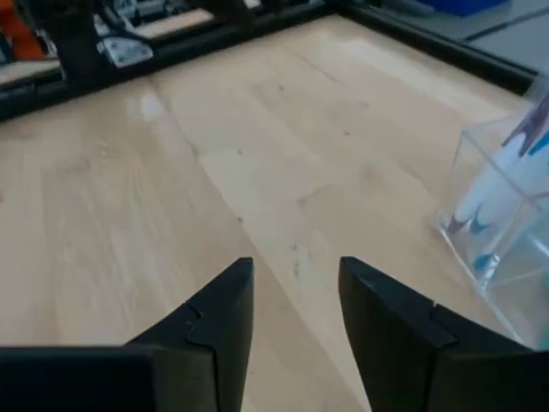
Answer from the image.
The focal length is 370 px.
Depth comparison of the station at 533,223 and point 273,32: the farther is point 273,32.
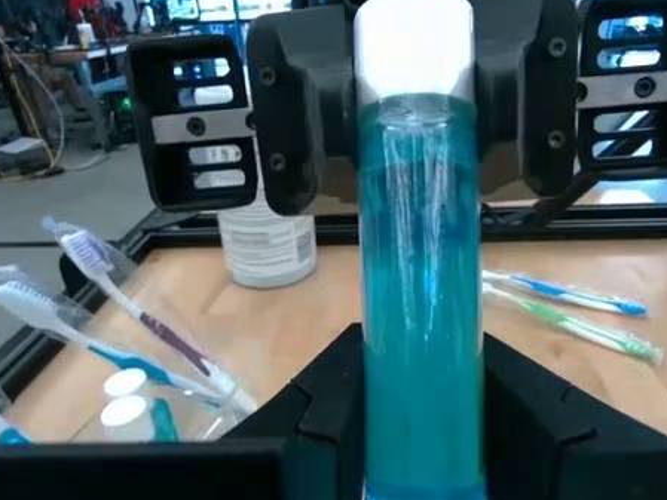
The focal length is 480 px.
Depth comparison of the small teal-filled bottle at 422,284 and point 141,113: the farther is point 141,113.
